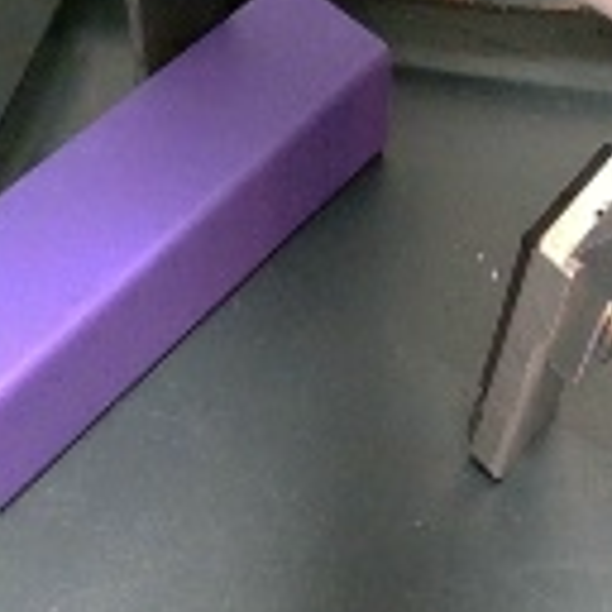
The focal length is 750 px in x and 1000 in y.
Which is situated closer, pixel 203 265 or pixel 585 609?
pixel 585 609

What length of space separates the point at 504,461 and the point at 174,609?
2.34 inches

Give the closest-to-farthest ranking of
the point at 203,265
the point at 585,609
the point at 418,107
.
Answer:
the point at 585,609, the point at 203,265, the point at 418,107

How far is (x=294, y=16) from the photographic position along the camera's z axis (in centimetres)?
16.3

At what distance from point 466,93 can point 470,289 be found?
0.152ft

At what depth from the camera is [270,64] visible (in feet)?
0.508

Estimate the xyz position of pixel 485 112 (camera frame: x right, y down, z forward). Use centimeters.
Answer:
(4.1, -3.3, 17.8)

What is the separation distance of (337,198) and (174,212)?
1.70 inches

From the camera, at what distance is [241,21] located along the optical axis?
163 mm

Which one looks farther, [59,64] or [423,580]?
[59,64]

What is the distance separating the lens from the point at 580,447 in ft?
0.437

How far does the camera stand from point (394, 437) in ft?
0.444

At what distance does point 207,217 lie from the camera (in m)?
0.137

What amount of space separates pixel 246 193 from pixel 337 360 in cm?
2.9

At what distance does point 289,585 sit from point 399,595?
0.018 m

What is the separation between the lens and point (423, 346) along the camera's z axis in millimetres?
145

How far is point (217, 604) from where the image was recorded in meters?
0.120

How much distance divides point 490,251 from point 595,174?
0.042m

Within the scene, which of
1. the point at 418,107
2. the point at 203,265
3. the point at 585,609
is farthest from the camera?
the point at 418,107

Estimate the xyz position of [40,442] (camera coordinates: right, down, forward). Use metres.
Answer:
(-0.046, 0.018, 0.128)

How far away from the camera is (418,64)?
188 millimetres

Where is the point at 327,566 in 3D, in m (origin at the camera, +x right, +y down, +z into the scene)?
(0.004, 0.033, 0.123)

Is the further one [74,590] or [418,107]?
[418,107]
